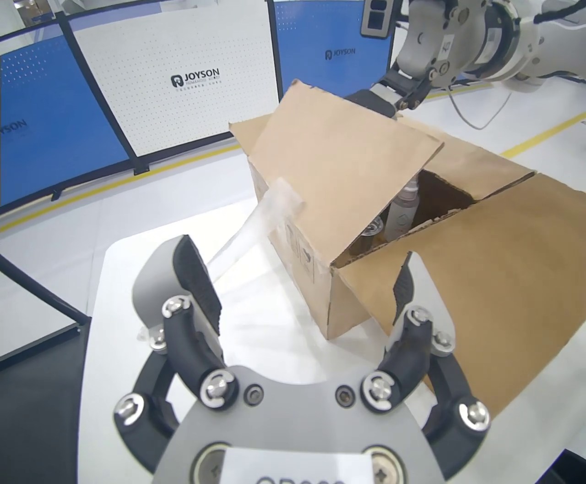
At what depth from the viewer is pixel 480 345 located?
0.12 meters

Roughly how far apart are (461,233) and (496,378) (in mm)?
112

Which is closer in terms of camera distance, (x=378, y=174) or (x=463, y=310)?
(x=463, y=310)

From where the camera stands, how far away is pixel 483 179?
24.3 centimetres

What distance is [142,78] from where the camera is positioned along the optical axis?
1.65 m

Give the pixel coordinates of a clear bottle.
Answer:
[403,211]

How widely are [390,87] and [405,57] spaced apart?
0.03 metres

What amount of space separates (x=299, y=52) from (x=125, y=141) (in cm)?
183.1

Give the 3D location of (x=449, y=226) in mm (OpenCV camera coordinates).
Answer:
(133, -14, 187)

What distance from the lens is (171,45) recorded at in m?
1.61

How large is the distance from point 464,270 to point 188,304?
177 mm

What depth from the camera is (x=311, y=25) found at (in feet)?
6.47

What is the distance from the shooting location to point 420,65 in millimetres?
177

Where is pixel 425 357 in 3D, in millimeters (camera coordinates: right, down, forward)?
(43, 39, 71)

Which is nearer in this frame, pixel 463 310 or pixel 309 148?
pixel 463 310

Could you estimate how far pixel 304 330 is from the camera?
30.3cm

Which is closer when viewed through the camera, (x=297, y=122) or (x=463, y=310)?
(x=463, y=310)

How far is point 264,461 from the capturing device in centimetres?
4.5
